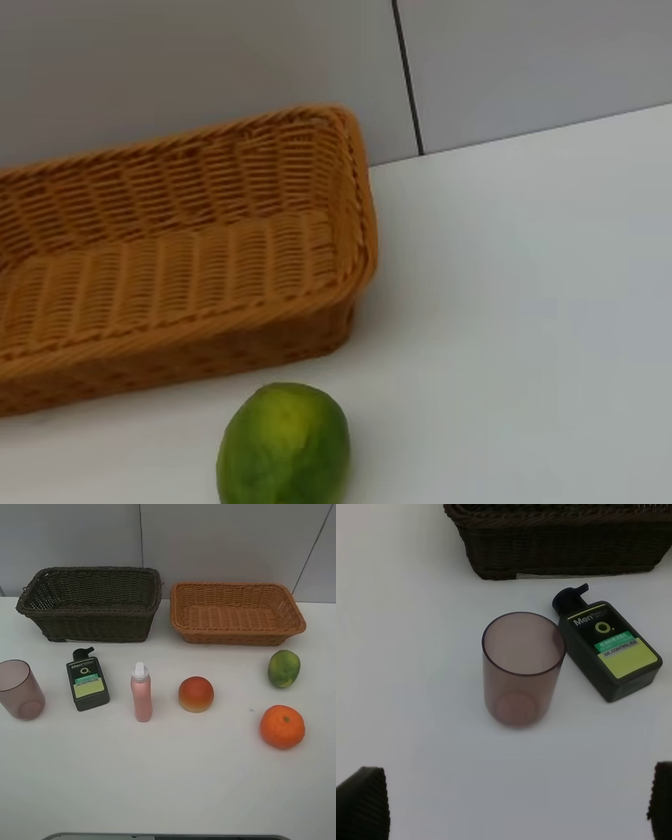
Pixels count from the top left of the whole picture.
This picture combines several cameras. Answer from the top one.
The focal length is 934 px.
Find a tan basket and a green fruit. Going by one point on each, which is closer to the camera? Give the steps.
Tan basket: at (150, 355), depth: about 52.1 cm
Green fruit: at (285, 461), depth: about 43.6 cm
Depths: 43.6 < 52.1
Answer: green fruit
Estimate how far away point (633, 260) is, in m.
0.574
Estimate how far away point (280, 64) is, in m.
0.624
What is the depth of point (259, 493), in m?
0.435
